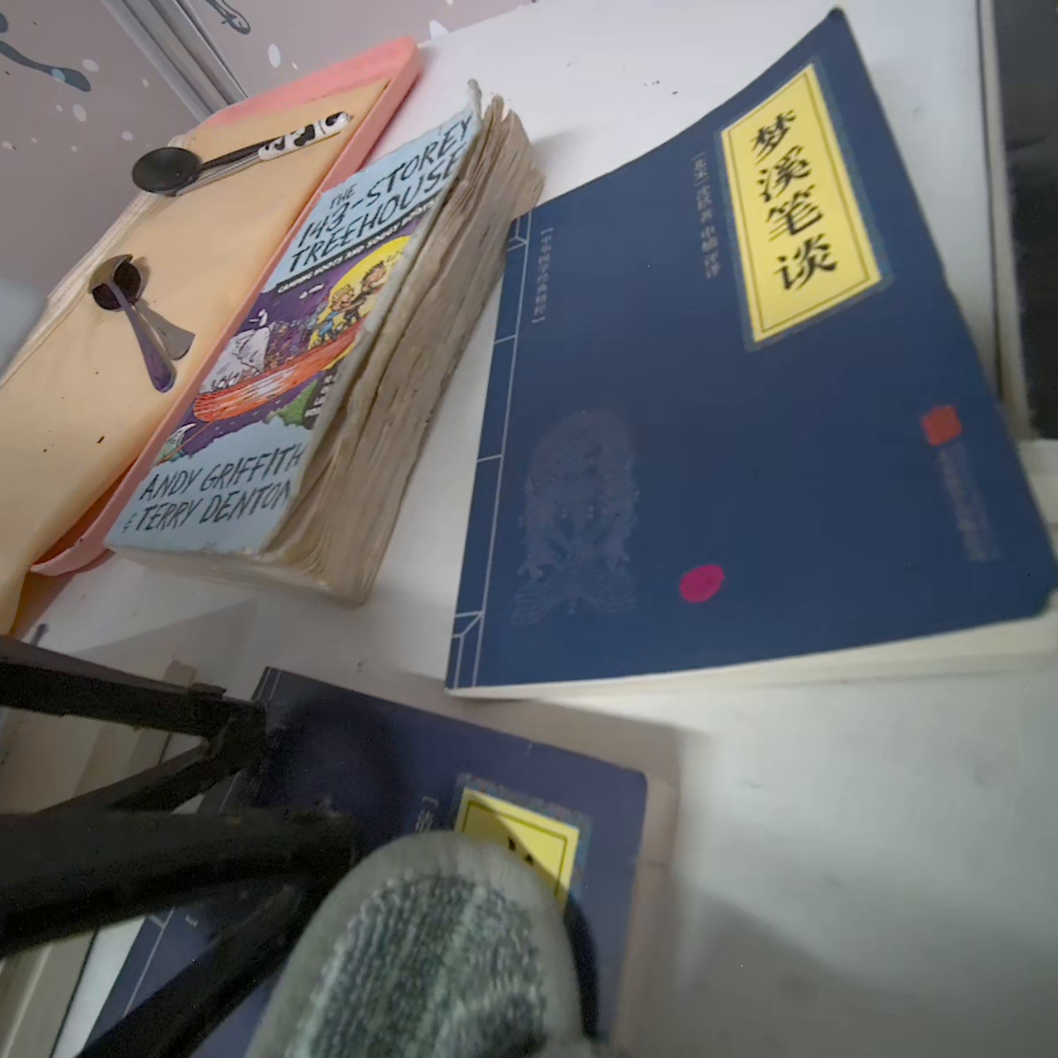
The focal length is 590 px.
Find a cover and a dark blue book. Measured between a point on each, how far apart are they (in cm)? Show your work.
Cover: at (212, 501), depth ≈ 18.2 cm
Dark blue book: at (752, 497), depth ≈ 11.4 cm
Gap across the image ≈ 14.0 cm
Depth gap = 18.2 − 11.4 = 6.8 cm
Straight-line distance = √(gap across the image² + depth gap²) = √(14.0² + 6.8²) = 15.6 cm
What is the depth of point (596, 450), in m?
0.143
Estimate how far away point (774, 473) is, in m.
0.114
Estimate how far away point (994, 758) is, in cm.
9.0
